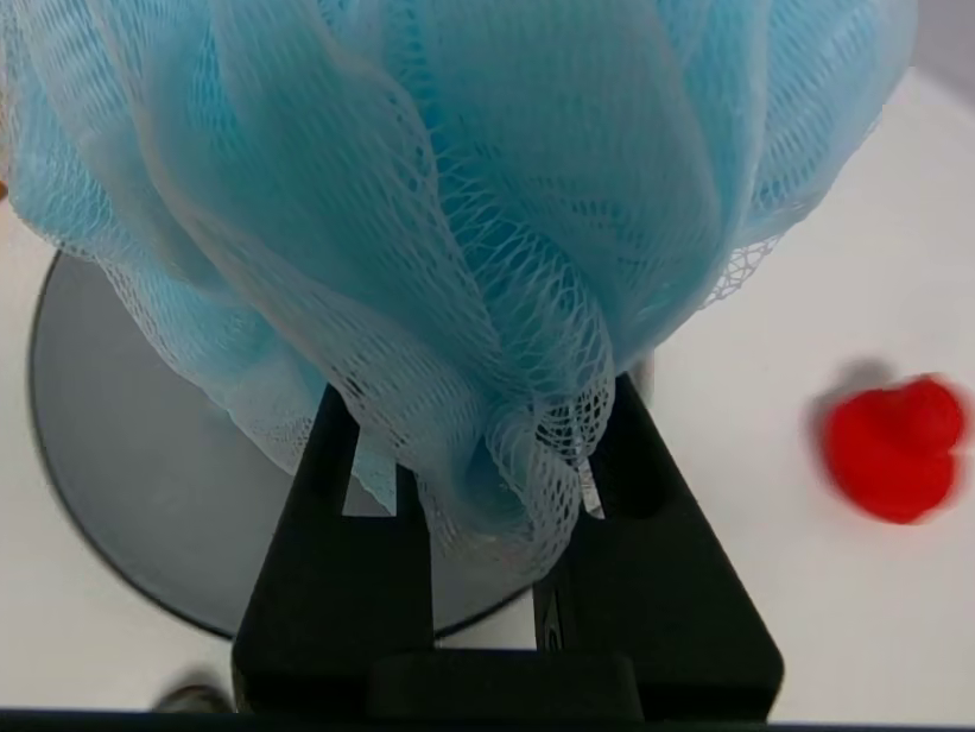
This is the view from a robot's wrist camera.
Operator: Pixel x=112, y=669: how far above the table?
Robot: Around 0.0 cm.
